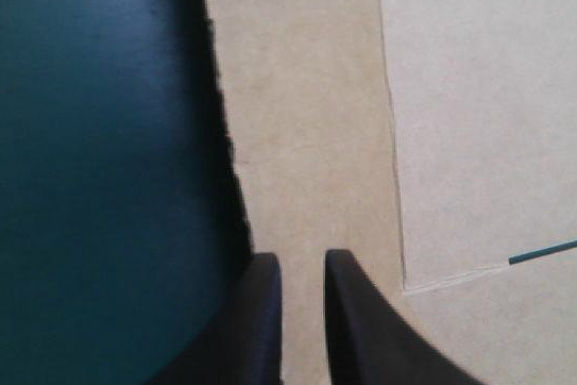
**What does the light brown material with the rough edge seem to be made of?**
It looks like cardboard.

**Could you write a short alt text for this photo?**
Close-up of dark gripper tips over folded tan material beside a dark teal area.

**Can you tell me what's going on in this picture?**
Two dark gripper fingers reach in from the bottom over a creased, light brown sheet with a ragged edge, next to a dark blue-green surface.

**How would the gripper need to translate, in its own coordinates, for its tips to touch the spot located at (473, 84) in centimeters?**
Right: 8.2 centimeters, then up: 1.4 centimeters, then forward: 14.3 centimeters

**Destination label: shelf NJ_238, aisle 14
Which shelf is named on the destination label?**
Shelf NJ_238

